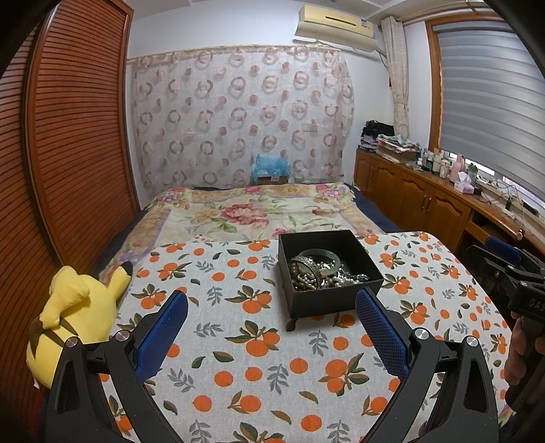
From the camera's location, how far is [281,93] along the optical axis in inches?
68.75

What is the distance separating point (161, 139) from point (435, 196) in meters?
2.462

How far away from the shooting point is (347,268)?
0.347 metres

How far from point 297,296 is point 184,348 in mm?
159

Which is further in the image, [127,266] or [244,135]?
[244,135]

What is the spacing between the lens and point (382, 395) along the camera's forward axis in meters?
0.160

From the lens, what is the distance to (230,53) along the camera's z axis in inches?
57.09

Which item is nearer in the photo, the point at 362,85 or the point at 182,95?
the point at 182,95

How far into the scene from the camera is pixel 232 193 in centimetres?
142.3

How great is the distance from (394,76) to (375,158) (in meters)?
0.988

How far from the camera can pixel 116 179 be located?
0.893 meters

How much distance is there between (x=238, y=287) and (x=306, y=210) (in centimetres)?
95.1

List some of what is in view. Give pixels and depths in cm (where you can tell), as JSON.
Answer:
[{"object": "square black cardboard box", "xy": [329, 273], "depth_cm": 30.5}, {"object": "yellow plush toy", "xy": [73, 314]}]

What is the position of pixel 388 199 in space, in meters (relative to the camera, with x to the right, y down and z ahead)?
(1.075, -0.296, 1.720)

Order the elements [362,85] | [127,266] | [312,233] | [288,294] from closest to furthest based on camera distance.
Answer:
1. [288,294]
2. [312,233]
3. [127,266]
4. [362,85]

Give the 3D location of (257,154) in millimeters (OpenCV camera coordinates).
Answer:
(-149, -794, 2042)

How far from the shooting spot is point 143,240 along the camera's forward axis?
81.1 centimetres

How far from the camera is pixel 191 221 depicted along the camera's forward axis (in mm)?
1096
